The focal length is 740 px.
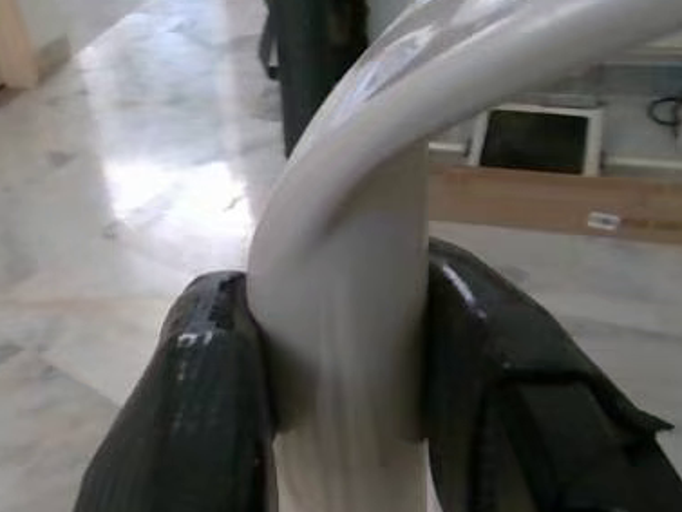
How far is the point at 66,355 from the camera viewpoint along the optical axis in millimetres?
1175

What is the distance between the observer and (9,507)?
941 mm

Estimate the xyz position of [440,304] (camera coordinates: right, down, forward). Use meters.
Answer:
(0.011, 0.006, 0.085)

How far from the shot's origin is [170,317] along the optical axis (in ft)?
0.258

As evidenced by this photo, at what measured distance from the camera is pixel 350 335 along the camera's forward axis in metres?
0.079

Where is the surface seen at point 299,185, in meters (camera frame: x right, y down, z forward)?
(-0.004, -0.007, 0.071)

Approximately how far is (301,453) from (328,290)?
2.7 centimetres

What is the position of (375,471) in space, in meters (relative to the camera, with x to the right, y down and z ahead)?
(0.004, 0.028, 0.094)

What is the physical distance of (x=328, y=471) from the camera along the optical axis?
0.093 m

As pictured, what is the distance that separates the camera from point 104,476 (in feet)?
0.202

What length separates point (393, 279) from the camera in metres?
0.076

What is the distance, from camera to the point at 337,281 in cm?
7.4

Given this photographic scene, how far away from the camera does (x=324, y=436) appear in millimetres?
89
